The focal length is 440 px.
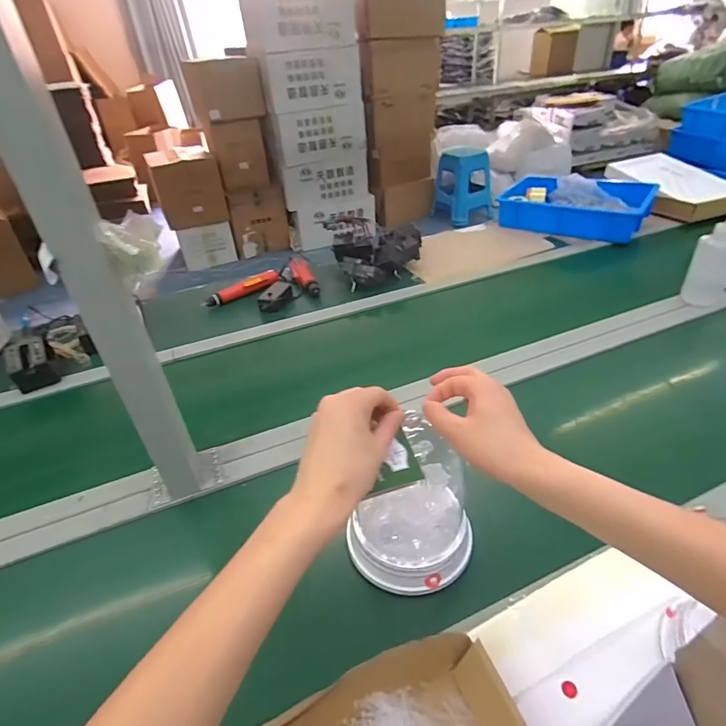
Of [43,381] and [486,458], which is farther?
[43,381]

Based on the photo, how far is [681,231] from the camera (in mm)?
1317

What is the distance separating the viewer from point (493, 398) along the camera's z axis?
1.286 feet

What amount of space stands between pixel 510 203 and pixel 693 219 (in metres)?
0.53

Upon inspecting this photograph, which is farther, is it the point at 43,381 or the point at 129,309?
the point at 43,381

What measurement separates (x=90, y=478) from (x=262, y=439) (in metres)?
0.86

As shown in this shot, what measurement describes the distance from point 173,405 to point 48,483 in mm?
881

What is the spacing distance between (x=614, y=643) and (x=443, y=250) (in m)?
1.03

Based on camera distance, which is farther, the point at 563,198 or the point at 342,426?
the point at 563,198

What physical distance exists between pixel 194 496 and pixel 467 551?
0.39m

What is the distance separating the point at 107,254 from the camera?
45.9cm

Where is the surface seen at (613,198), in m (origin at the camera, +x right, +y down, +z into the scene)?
(0.773, -0.509, 1.353)

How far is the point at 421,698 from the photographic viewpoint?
1.329ft

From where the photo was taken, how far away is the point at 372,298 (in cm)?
115.9

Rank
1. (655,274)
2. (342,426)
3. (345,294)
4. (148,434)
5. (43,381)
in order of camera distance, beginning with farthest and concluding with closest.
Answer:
(655,274)
(345,294)
(43,381)
(148,434)
(342,426)

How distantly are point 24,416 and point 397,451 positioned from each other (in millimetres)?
1063

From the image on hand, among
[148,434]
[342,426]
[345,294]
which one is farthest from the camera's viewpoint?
[345,294]

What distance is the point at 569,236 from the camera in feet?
4.31

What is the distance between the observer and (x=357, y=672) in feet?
1.33

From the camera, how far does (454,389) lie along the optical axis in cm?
43.6

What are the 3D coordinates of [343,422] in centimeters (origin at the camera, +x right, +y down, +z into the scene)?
(-1.7, 5.1, 36.9)

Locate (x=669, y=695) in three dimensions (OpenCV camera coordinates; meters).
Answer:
(0.236, 0.256, 0.337)

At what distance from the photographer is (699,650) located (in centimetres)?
33.4
